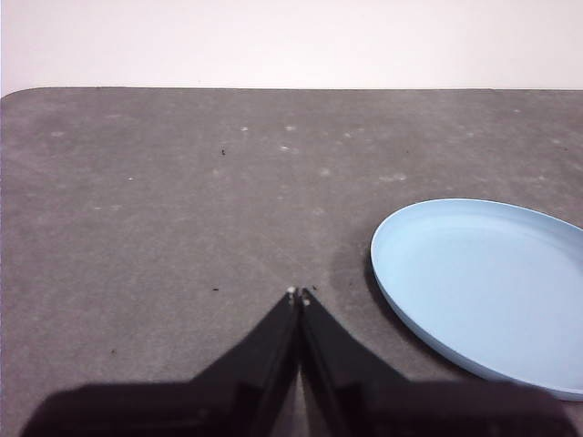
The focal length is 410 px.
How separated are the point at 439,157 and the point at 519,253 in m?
0.210

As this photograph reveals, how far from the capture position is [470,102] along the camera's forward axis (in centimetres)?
73.3

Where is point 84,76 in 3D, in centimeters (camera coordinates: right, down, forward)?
(-35.8, -24.0, 69.6)

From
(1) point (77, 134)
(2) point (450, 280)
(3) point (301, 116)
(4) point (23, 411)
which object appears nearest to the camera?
(4) point (23, 411)

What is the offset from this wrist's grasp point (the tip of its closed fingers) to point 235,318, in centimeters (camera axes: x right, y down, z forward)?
(-4.3, 4.1, 15.0)

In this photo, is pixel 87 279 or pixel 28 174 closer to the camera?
pixel 87 279

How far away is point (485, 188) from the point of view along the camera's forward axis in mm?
465

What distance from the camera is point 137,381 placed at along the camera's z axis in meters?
0.238

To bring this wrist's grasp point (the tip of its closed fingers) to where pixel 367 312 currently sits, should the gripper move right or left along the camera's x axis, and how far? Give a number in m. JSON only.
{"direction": "right", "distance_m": 0.049}

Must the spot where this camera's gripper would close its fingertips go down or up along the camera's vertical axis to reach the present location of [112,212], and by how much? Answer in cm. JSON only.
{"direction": "up", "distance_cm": 3.3}

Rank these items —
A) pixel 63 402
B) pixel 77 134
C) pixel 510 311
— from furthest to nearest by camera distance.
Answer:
pixel 77 134 → pixel 510 311 → pixel 63 402

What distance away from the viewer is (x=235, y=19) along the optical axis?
68.2 cm

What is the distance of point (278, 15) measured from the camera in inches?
27.08

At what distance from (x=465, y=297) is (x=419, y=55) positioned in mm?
582

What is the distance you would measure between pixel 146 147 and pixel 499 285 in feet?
1.366

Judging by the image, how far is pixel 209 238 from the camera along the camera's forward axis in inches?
14.08

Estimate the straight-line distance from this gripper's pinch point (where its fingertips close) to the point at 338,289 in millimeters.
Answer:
184

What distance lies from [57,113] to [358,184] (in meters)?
0.443

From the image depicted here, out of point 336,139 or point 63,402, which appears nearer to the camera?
point 63,402

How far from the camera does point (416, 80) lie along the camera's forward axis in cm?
78.2

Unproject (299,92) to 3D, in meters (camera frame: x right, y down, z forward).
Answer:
(0.001, -0.227, 0.738)

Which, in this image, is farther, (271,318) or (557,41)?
(557,41)

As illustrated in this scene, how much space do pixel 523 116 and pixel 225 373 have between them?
741 mm

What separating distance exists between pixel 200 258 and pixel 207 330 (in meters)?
0.078

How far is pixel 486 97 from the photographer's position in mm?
765

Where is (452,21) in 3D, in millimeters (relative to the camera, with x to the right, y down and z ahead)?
(270, -348, 730)

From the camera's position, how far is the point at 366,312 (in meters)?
0.294
